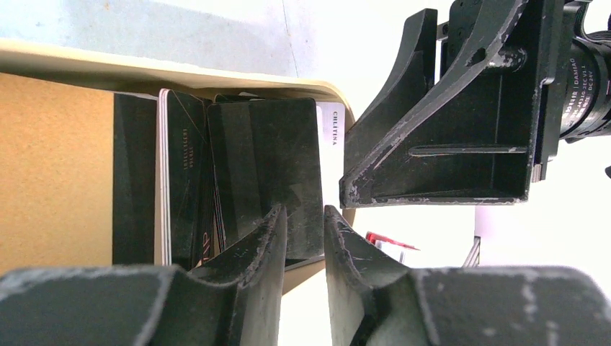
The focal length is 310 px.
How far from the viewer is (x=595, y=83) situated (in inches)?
6.08

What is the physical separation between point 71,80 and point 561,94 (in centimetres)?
18.9

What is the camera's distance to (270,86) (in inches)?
5.47

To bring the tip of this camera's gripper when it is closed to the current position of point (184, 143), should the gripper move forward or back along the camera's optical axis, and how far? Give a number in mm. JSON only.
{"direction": "back", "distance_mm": 41}

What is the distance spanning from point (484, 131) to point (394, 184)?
4.9 cm

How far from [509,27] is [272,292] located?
13.3 centimetres

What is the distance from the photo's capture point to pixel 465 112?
0.138m

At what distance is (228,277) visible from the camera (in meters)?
0.068

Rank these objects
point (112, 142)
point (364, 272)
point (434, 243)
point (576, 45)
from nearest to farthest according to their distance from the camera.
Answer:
point (364, 272)
point (112, 142)
point (576, 45)
point (434, 243)

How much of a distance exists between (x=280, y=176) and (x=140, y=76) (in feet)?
0.242

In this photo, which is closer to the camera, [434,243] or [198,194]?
[198,194]

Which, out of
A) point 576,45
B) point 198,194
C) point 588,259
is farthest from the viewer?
point 588,259

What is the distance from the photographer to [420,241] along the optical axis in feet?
1.448

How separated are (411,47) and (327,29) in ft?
0.257

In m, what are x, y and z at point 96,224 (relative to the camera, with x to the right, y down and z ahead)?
(-0.060, 0.014, 0.088)

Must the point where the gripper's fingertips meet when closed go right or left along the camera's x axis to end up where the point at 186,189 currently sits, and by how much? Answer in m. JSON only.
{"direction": "left", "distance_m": 0.042}

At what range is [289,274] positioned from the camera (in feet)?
0.518

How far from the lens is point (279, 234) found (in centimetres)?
11.4

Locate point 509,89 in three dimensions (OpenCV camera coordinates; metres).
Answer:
(0.089, -0.037, 0.135)

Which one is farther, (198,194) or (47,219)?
(198,194)

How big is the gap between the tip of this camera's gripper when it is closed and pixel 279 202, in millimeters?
13

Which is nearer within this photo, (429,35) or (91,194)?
(91,194)

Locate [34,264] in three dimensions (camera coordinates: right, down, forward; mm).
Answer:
(-69, 23, 78)

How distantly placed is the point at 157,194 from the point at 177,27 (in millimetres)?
84

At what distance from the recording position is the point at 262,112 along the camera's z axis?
14.3 centimetres

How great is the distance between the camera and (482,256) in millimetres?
852

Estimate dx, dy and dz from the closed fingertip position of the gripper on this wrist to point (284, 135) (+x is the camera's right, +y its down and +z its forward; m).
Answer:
(-0.009, -0.036, 0.000)
